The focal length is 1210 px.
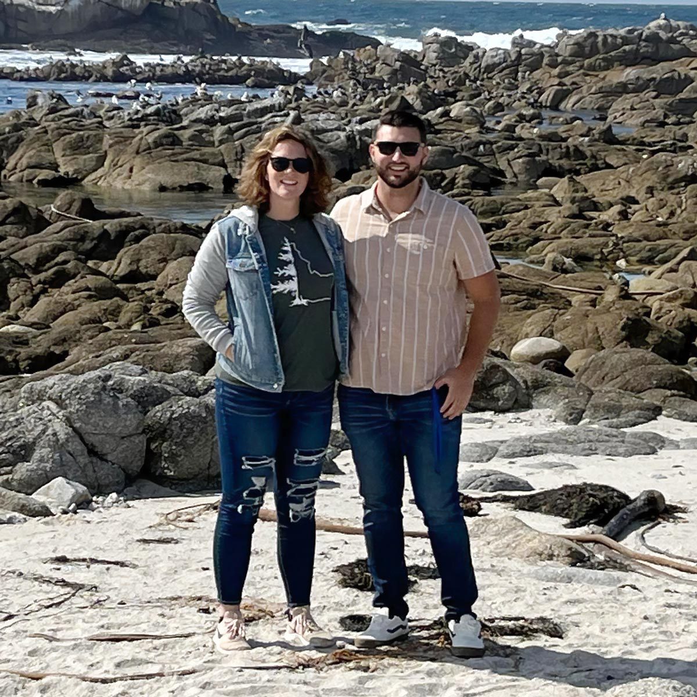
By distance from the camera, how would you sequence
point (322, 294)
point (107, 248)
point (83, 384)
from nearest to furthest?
point (322, 294) < point (83, 384) < point (107, 248)

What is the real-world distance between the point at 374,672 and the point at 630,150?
37.6 m

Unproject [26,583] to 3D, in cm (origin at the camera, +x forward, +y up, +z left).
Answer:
(561, -109, 149)

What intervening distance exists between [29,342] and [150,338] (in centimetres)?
188

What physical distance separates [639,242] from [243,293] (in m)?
22.1

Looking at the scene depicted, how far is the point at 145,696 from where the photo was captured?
13.9ft

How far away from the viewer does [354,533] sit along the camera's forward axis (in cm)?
655

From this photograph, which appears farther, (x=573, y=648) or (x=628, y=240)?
(x=628, y=240)

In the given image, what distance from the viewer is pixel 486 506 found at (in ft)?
24.3

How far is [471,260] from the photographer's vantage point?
4.38 m

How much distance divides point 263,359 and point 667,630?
6.69 ft

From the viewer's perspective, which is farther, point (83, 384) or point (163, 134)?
point (163, 134)

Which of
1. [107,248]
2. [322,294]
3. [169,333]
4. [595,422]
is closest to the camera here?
[322,294]

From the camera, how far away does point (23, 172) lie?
123 feet

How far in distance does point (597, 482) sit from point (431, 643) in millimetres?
3564

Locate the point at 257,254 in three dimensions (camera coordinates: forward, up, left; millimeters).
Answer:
(4355, 337, 329)

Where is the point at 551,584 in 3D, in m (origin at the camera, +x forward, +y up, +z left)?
(5.63, -1.10, -0.94)

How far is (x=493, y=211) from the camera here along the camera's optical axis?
2998cm

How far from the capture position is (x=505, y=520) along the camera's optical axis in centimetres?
667

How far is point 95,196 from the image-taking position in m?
35.0

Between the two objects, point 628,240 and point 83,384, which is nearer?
point 83,384

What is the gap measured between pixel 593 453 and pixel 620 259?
16072 millimetres

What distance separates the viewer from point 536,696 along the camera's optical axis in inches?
164
